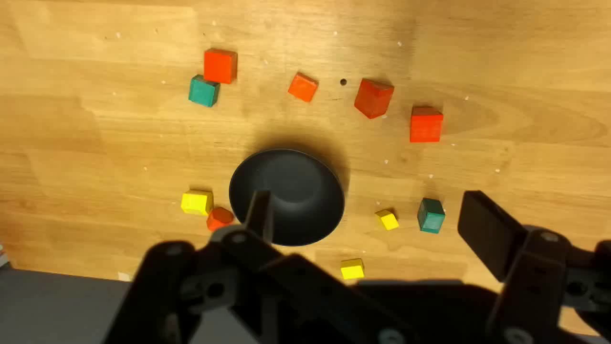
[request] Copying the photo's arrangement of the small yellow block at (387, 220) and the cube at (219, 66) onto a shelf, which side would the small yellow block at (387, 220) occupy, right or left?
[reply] Right.
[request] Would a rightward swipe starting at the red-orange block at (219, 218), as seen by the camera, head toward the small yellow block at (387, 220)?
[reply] Yes.
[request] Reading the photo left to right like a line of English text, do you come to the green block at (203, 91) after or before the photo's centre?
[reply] Before.
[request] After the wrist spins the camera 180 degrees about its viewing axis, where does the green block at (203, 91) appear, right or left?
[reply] Right.
